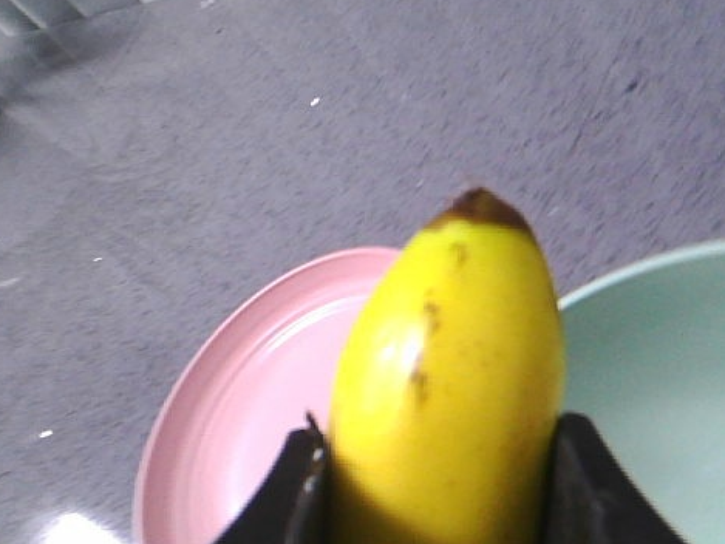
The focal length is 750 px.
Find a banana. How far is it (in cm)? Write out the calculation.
Location: (449, 385)
Edges: (330, 414), (551, 440)
Apparent size = sqrt((551 - 330)^2 + (440 - 414)^2) = 223 px
True size ≈ 3.0 cm
Depth = focal length * true size / apparent size = 750 * 3.0 / 223 = 10.1 cm
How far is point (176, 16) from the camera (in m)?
0.91
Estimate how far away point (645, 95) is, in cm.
40.9
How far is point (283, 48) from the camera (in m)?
0.69
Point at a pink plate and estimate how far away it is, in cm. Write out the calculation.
Location: (260, 374)
Edges: (135, 518), (392, 251)
Apparent size = sqrt((392 - 135)^2 + (518 - 251)^2) = 371 px
True size ≈ 19.3 cm
Depth = focal length * true size / apparent size = 750 * 19.3 / 371 = 39.0 cm
